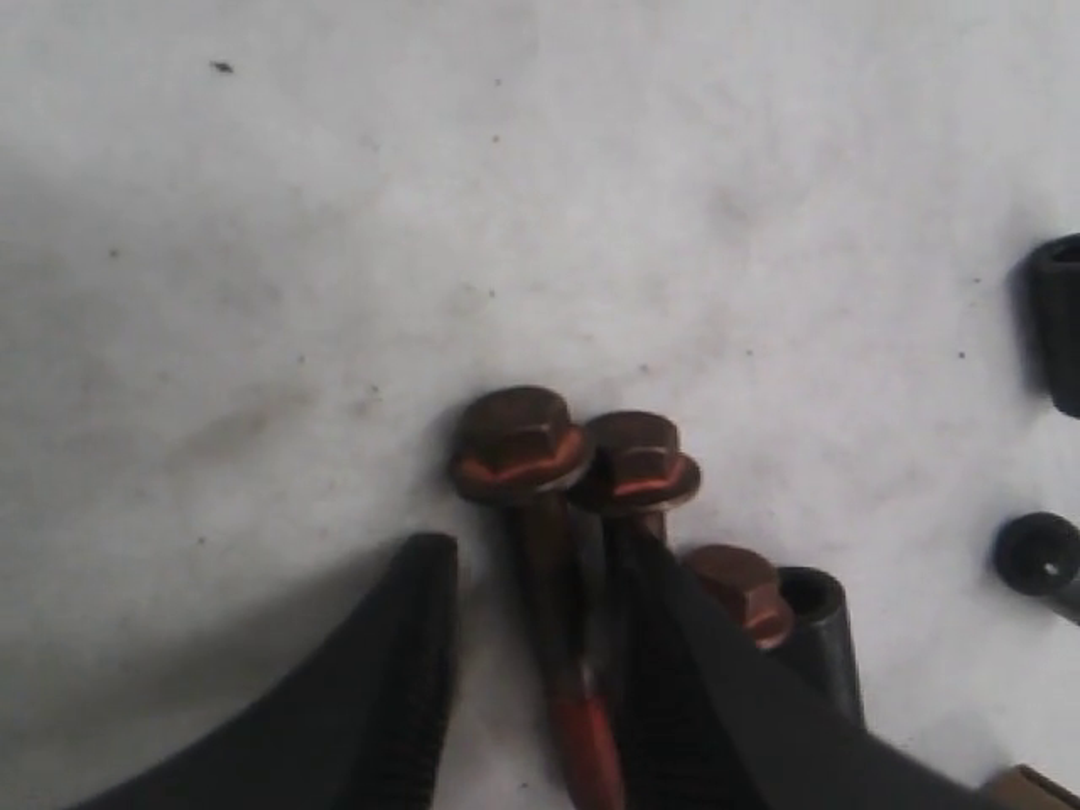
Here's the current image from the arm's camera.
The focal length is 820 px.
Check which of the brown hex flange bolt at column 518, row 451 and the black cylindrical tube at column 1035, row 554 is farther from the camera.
the black cylindrical tube
